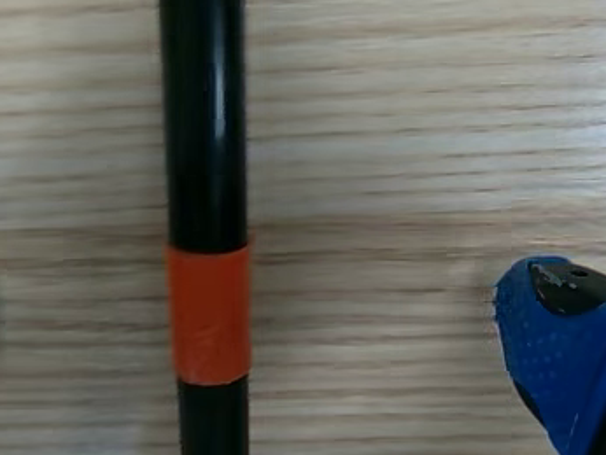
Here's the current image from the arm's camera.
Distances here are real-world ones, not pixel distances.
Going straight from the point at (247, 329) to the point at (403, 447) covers 6.4 centimetres.
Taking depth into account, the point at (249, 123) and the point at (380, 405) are 6.9 centimetres apart.
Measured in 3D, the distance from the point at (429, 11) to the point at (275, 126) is 3.3 centimetres.
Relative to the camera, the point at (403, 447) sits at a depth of 15.5 centimetres.
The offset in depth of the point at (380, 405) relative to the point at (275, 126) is 2.6 centimetres.
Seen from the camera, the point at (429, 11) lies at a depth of 11.7 centimetres.
